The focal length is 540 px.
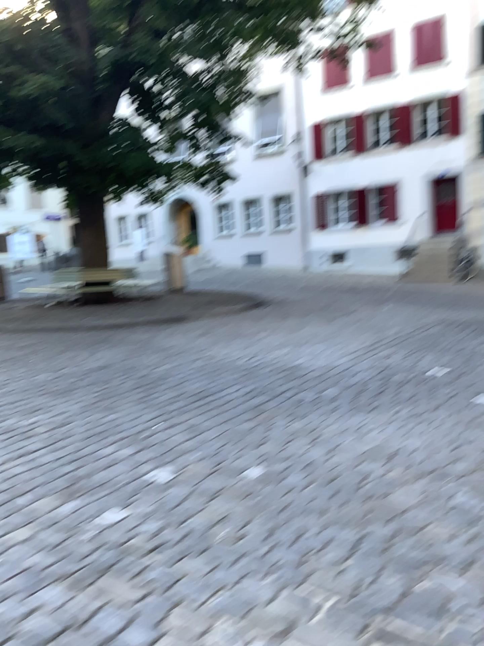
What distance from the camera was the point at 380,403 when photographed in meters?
4.20

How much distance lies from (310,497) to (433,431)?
131cm

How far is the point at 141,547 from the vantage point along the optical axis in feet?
7.49

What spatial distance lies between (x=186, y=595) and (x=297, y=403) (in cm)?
244

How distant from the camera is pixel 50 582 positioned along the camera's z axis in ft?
6.79

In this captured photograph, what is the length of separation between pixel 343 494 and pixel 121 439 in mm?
1575

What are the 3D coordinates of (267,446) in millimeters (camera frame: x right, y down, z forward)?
(166, 825, 3396)

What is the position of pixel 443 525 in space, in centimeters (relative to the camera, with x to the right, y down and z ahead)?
(93, 95, 245)

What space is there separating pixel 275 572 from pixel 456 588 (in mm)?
672

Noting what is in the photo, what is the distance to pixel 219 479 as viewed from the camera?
293 centimetres

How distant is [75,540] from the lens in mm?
2367

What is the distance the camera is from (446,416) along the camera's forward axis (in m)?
3.89

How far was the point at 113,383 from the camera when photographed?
16.2 feet

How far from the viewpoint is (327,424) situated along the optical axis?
381 cm

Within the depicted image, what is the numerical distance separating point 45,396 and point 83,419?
74 centimetres

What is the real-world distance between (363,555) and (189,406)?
7.52 feet

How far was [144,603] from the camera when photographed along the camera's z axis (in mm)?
1932

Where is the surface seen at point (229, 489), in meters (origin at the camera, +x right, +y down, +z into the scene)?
(-0.06, 0.91, 2.81)
